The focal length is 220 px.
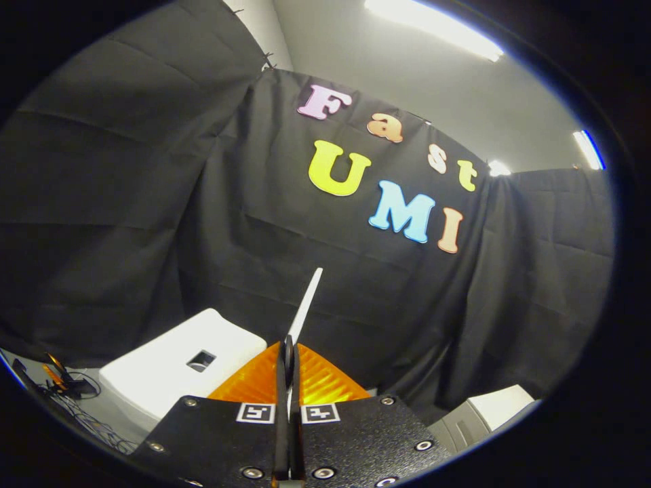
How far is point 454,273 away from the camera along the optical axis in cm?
124.0

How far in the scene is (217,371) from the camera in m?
0.282

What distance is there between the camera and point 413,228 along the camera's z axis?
3.977 feet

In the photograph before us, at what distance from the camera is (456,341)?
1013 millimetres

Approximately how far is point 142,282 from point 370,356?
4.211 feet

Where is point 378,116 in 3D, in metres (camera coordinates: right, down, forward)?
(0.390, -0.982, 1.249)

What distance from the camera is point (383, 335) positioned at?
3.794 ft

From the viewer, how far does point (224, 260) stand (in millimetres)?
981

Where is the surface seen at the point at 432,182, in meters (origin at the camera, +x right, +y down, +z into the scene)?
(0.698, -0.451, 1.270)

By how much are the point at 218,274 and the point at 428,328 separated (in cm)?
128.8

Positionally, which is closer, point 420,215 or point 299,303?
point 299,303

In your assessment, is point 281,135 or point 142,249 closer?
point 142,249

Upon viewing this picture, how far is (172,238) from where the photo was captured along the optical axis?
32.69 inches

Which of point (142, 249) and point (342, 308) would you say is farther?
point (342, 308)

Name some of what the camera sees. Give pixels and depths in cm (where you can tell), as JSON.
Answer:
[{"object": "white toilet lid", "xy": [306, 305]}, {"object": "white toilet tank", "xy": [171, 372], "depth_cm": 22.4}, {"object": "small square button", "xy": [200, 360], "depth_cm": 28.6}]

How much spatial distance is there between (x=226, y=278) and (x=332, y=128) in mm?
1145

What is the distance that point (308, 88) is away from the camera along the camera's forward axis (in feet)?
3.757

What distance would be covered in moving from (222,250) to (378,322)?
0.929 metres
